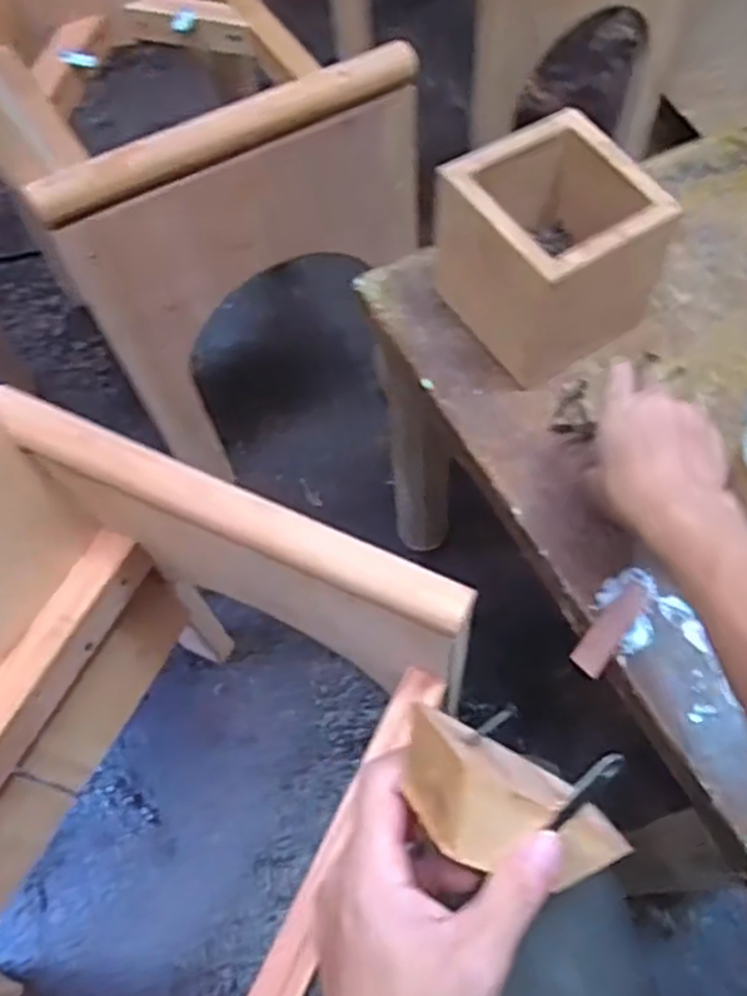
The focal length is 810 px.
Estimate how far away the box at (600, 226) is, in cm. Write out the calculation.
Edges: (470, 151), (630, 330)
Real size ≈ 19.4 cm
Apparent size = √((630 − 470)² + (330 − 151)²) = 240 px
Distance from the camera = focal length × real size ÷ apparent size = 810 × 19.4 ÷ 240 = 65.5 cm
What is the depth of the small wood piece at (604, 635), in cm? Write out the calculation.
Edges: (643, 583), (580, 670)
Real size ≈ 7.7 cm
Apparent size = √((643 − 580)² + (670 − 583)²) = 107 px
Distance from the camera = focal length × real size ÷ apparent size = 810 × 7.7 ÷ 107 = 58.3 cm
